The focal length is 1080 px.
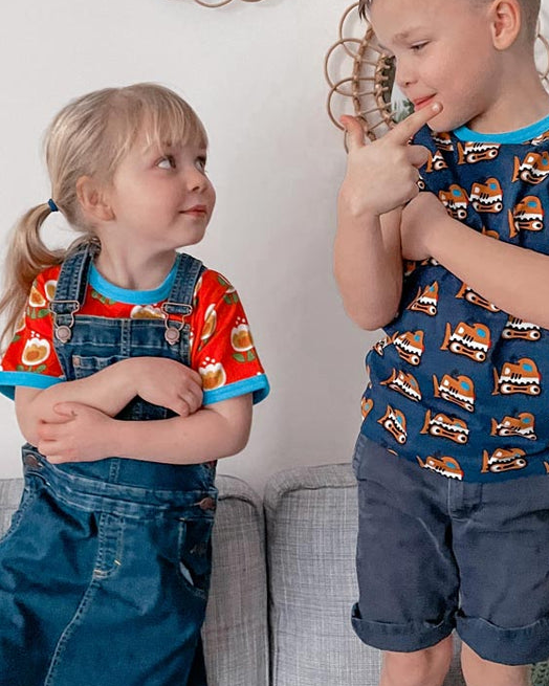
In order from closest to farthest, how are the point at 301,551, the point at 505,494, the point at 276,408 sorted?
the point at 505,494 → the point at 301,551 → the point at 276,408

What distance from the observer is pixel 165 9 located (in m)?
1.74

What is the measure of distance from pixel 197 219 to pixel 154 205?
0.06m

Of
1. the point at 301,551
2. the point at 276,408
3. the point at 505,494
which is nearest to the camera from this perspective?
the point at 505,494

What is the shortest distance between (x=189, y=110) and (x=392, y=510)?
572 mm

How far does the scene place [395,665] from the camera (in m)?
1.40

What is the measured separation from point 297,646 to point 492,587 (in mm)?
386

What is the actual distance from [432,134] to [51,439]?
1.98ft

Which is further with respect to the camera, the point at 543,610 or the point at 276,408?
the point at 276,408

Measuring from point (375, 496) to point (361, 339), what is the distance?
0.55 metres

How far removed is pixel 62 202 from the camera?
1430 mm

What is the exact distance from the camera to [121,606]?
1.36 meters

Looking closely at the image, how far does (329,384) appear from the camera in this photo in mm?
1881

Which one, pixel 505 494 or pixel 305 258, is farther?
pixel 305 258

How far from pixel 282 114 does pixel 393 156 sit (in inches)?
26.0

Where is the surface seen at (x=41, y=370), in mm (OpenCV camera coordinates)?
(-301, 36, 1404)

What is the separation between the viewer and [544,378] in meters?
1.25

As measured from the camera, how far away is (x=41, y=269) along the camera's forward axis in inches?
58.4

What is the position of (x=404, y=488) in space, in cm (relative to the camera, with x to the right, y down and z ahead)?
(16, 18, 132)

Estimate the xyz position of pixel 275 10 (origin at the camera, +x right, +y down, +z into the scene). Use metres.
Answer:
(0.00, -0.53, 1.77)

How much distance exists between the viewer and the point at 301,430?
1.89m

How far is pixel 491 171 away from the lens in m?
1.27

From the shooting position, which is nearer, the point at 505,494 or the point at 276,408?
the point at 505,494
